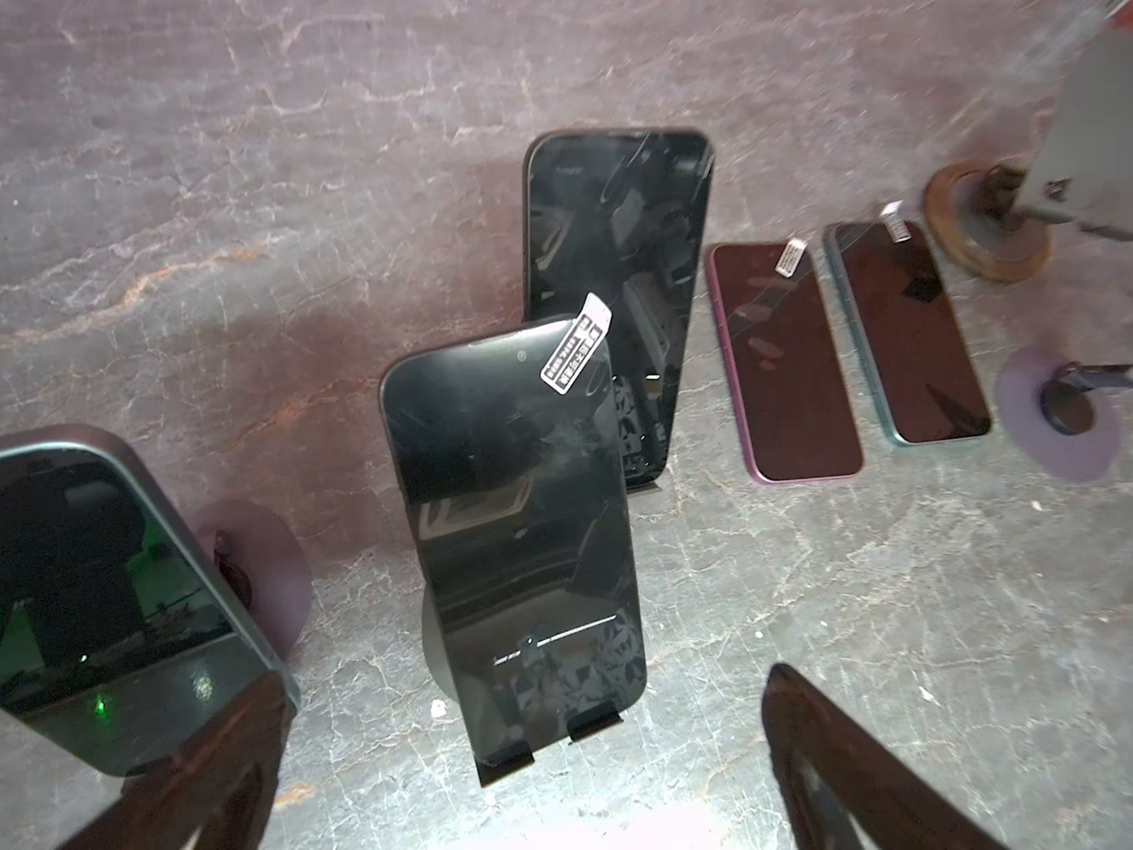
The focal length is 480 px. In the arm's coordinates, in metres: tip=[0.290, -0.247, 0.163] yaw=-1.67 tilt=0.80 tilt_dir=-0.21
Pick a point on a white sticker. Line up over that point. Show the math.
White sticker: at (575, 352)
Going straight down, the gripper lands at: (498, 657)
Error right in the image: about 0.020 m
Error up in the image: about 0.082 m
Image right, in the arm's axes = (cos(yaw), sin(yaw)) = (cos(-1.67), sin(-1.67)) = (-0.099, -0.995)
Image up, in the arm's axes = (-sin(yaw), cos(yaw)) = (0.995, -0.099)
Move = error right * image right + error up * image up = 0.020 * (-0.099, -0.995) + 0.082 * (0.995, -0.099) = (0.080, -0.028) m
New position = tip + move = (0.290, -0.247) + (0.080, -0.028) = (0.370, -0.275) m
Distance to move = sqrt(0.080^2 + (-0.028)^2) = 0.085 m
Lined up before moving (within 0.02 m)? 0.085 >= 0.02, so no
